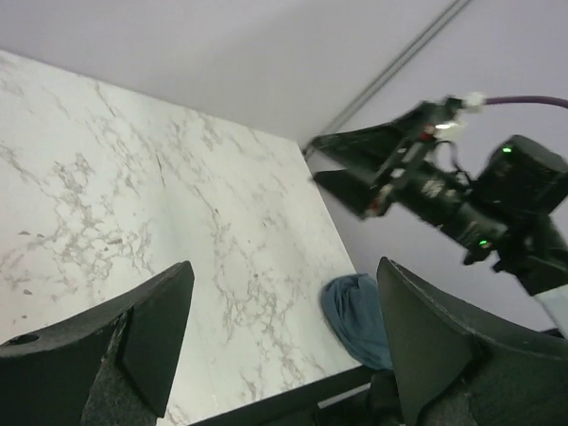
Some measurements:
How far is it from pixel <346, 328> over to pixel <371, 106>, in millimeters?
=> About 657 mm
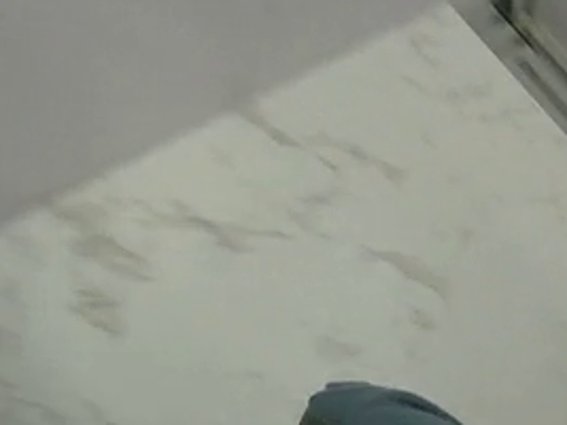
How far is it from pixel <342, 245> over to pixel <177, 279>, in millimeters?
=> About 122 mm
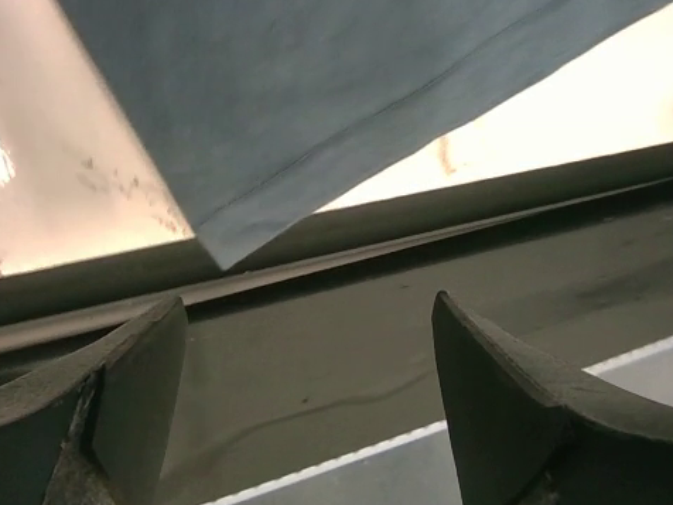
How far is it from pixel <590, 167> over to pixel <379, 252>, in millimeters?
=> About 106 mm
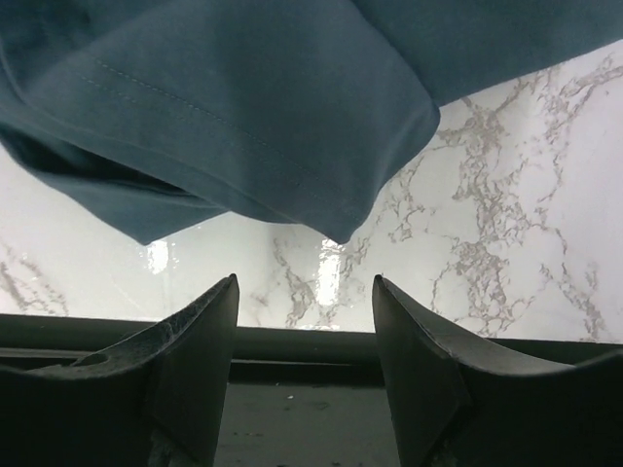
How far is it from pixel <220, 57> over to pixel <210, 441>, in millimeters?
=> About 112 mm
